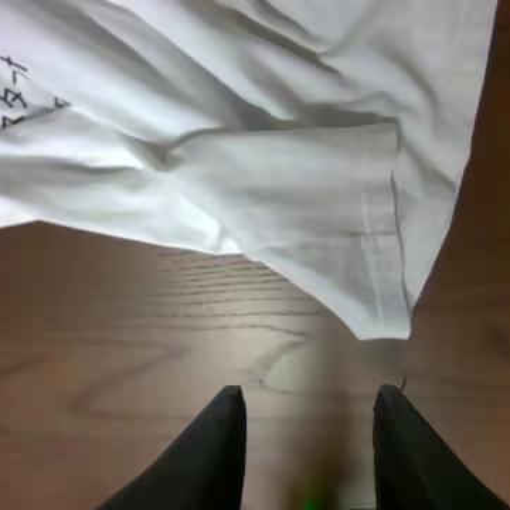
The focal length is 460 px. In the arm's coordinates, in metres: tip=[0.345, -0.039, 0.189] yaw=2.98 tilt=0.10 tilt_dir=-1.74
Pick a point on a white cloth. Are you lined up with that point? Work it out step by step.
White cloth: pixel (257, 133)
Where the gripper would land: (313, 211)
Offset right in the image ~ -0.033 m
Offset up in the image ~ 0.044 m
Image right, in the arm's axes = (cos(yaw), sin(yaw)) = (cos(2.98), sin(2.98)) = (-0.987, 0.161)
Image up, in the arm's axes = (-sin(yaw), cos(yaw)) = (-0.161, -0.987)
Move = offset right * image right + offset up * image up = -0.033 * (-0.987, 0.161) + 0.044 * (-0.161, -0.987) = (0.025, -0.049) m
Target = tip + move = (0.345, -0.039) + (0.025, -0.049) = (0.370, -0.088) m
Distance to move = sqrt(0.025**2 + (-0.049)**2) = 0.055 m
Lined up (within 0.02 m)? 0.055 >= 0.02, so no
